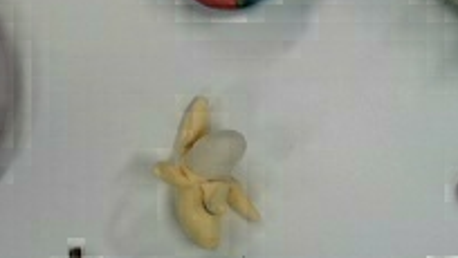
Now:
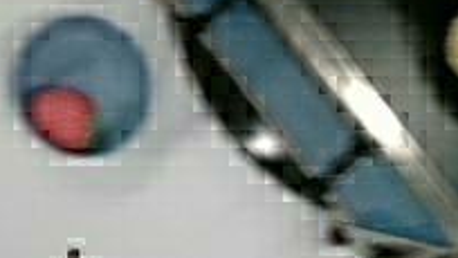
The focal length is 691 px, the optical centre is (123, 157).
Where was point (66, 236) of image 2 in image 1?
out of view
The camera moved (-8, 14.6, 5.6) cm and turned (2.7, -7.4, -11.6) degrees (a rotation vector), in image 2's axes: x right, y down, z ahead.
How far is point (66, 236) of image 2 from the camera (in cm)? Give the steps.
In image 1: out of view, so can't triangulate
Estimated depth ≈ 56.5 cm
